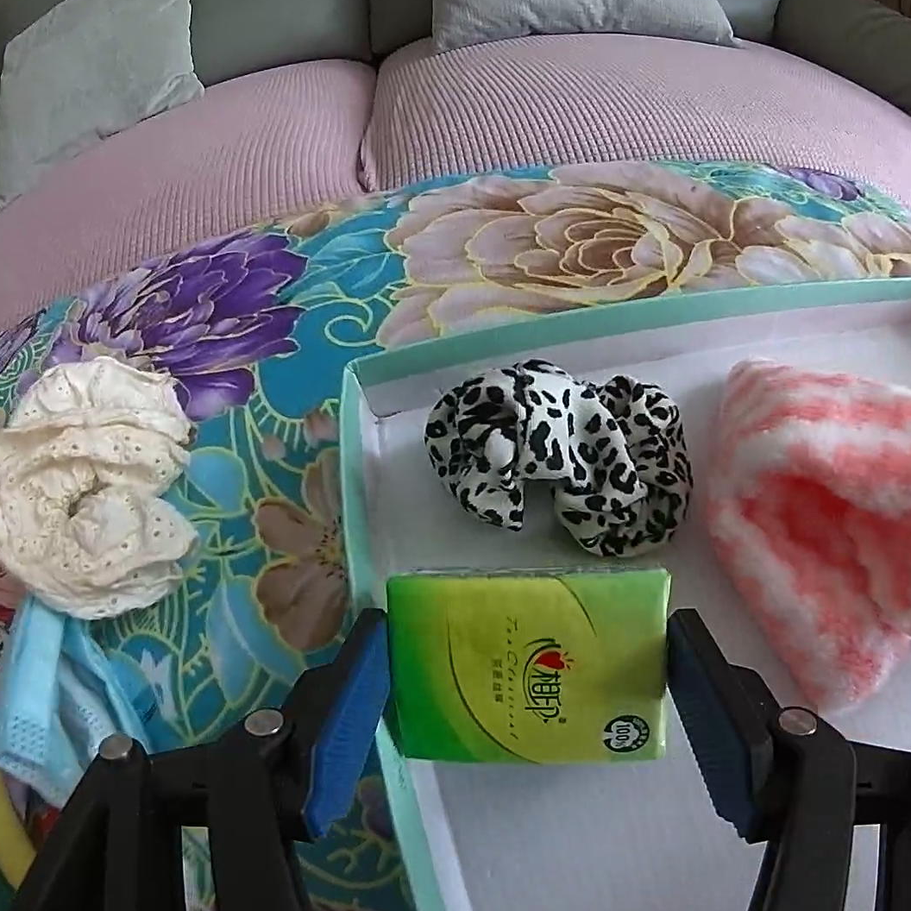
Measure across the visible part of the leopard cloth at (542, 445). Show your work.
Actual span ≈ 8.2 cm
Endpoints: (431, 414), (691, 488)
Apparent span = √((691 - 431)² + (488 - 414)²) = 270 px
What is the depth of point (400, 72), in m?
0.497
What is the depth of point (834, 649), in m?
0.123
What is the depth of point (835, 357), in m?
0.195
